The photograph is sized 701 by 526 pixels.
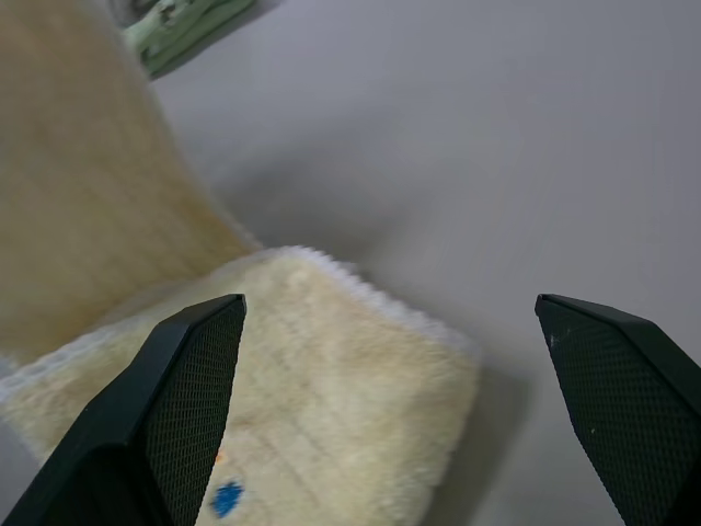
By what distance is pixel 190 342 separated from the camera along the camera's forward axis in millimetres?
72

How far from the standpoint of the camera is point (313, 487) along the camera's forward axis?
0.152 metres

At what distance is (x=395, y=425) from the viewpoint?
15.4 centimetres

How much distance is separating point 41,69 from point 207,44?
0.321 meters

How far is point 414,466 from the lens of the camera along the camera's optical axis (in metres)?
0.145

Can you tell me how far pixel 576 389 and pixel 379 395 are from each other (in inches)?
3.43

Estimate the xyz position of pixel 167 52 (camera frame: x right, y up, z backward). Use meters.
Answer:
(-0.175, 0.207, -0.422)

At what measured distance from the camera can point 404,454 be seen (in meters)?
0.148

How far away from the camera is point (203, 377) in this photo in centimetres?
7.6

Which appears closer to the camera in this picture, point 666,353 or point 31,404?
point 666,353

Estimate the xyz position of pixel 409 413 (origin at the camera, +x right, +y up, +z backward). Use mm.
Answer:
(23, -55, -155)

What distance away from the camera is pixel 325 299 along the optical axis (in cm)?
19.3

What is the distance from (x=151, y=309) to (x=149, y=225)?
0.134 feet

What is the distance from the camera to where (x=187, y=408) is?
0.070 metres

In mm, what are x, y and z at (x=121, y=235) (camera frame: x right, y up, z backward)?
(-106, 13, -203)

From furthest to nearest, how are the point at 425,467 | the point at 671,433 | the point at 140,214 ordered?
the point at 140,214 > the point at 425,467 > the point at 671,433

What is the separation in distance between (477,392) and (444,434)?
0.020 meters

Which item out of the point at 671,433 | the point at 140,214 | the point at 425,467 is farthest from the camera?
the point at 140,214

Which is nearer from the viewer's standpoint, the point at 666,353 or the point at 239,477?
the point at 666,353

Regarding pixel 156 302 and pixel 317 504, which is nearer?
pixel 317 504

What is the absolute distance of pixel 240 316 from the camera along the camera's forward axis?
100 millimetres

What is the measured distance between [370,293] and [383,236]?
0.040 metres
